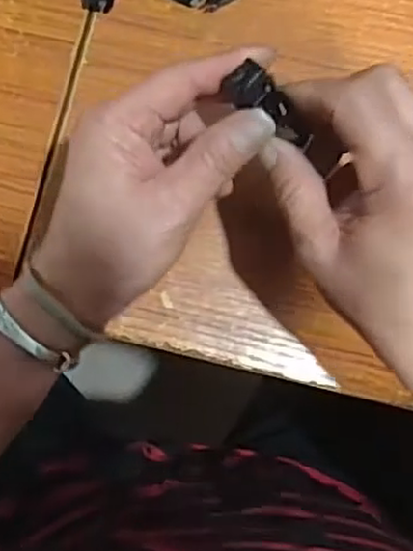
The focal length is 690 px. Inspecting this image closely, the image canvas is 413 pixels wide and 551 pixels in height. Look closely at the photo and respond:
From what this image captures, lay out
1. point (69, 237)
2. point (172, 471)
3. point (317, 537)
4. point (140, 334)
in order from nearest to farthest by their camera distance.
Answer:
point (69, 237) → point (317, 537) → point (140, 334) → point (172, 471)

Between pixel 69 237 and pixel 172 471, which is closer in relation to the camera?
pixel 69 237

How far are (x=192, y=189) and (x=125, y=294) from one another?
5.4 cm

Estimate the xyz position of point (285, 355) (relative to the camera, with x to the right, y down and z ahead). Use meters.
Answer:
(0.042, 0.042, 0.385)

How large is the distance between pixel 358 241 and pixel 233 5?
7.61 inches

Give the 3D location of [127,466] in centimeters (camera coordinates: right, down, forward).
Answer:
(-5.1, 12.1, 45.6)

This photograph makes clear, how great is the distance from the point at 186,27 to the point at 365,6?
0.358ft

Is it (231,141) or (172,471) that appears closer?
(231,141)

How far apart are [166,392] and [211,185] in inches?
25.92

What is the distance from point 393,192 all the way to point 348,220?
2.5 centimetres

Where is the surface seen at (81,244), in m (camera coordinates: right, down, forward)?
(-0.053, -0.013, 0.285)

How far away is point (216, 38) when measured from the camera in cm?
39.9

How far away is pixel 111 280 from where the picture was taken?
29.1cm

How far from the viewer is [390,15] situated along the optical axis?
40.7cm

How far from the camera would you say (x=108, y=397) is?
3.045 ft

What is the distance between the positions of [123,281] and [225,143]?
7.4cm

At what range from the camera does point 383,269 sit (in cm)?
28.4

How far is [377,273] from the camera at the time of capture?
28.5 cm

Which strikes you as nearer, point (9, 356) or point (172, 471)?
point (9, 356)

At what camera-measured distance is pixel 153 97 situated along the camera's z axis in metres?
0.292

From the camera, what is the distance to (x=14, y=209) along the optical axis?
38.4 cm

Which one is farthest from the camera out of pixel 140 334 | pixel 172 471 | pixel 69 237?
pixel 172 471

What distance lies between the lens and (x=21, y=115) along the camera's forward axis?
1.269 ft
